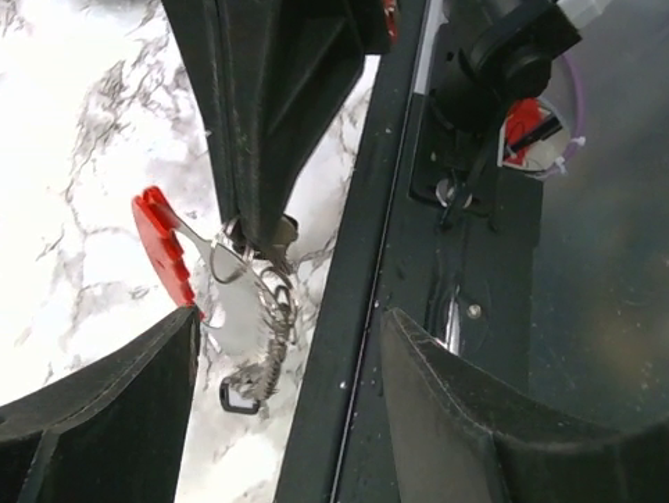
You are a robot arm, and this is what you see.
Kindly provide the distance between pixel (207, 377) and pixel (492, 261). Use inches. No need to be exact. 9 inches
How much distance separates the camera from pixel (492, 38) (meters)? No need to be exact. 0.36 meters
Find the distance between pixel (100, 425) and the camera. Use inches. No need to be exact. 3 inches
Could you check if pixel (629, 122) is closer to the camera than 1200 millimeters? yes
